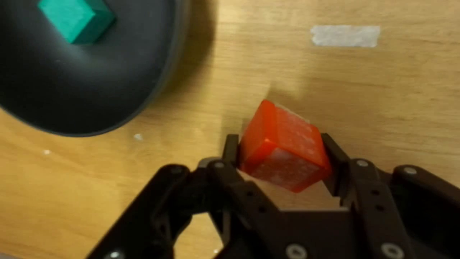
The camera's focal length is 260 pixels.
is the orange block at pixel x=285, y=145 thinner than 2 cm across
No
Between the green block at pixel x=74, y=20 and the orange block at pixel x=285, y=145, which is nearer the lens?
It's the orange block.
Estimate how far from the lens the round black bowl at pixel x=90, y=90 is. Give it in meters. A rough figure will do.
Close to 0.21 m.
